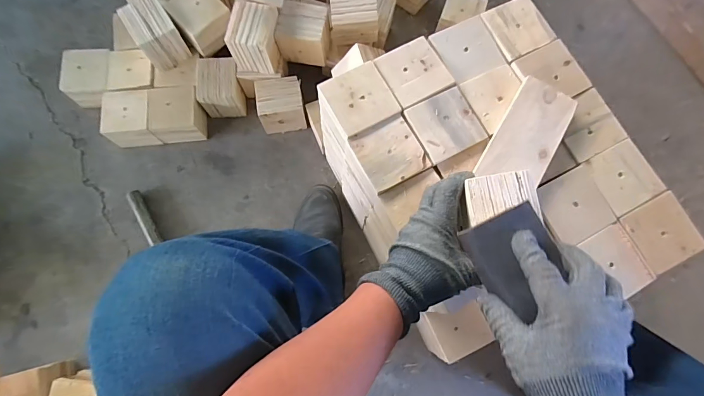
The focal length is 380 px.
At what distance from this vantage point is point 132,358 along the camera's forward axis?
274 millimetres

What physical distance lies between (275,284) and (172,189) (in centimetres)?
56.9

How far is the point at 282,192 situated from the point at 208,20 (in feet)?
1.202

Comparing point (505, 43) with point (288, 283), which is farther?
point (505, 43)

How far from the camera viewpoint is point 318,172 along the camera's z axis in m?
0.843

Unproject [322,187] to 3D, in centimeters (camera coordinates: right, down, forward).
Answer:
(-6.0, -2.0, 79.4)

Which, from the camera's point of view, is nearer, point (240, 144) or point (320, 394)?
point (320, 394)

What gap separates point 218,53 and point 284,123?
21.7 centimetres

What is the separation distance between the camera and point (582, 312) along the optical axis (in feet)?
0.984

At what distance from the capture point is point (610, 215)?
52.5cm

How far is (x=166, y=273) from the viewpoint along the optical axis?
296mm

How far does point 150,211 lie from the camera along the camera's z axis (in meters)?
0.822

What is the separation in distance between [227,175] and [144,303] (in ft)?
1.956

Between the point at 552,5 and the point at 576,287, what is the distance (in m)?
0.918

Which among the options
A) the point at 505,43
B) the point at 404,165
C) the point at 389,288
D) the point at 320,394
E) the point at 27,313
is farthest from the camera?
the point at 27,313

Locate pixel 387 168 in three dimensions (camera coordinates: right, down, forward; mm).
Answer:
(49, -40, 527)

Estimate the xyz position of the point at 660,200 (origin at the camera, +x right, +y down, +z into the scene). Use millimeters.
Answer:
(440, 4, 526)

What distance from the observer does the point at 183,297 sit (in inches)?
11.37

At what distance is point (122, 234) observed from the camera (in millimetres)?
828

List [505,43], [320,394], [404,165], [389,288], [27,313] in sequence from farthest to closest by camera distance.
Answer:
[27,313] → [505,43] → [404,165] → [389,288] → [320,394]

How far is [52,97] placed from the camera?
2.998 feet

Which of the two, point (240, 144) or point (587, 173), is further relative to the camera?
point (240, 144)

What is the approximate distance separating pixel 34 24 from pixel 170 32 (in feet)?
1.646
